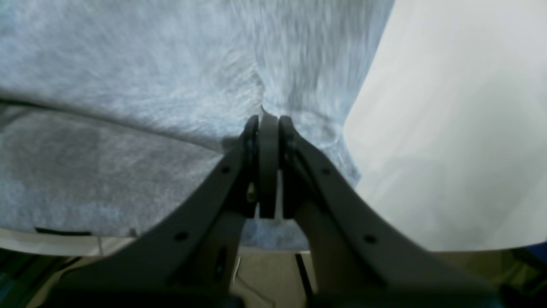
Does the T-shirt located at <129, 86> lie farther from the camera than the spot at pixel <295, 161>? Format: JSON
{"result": true}
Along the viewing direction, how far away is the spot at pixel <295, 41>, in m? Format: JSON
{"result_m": 0.146}
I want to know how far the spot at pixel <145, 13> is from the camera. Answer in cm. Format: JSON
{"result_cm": 13.4}
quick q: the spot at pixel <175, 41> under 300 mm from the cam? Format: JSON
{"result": true}
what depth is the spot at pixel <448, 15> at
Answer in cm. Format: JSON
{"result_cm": 16.1}
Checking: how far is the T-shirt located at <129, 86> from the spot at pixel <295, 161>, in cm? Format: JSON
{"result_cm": 11.8}
